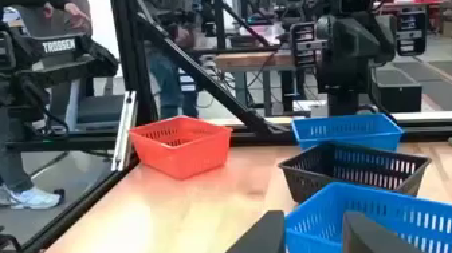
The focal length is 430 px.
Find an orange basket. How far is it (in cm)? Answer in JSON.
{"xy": [193, 150], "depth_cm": 64.7}
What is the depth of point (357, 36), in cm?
53.2
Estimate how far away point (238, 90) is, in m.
2.19
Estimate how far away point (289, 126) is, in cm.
80.8
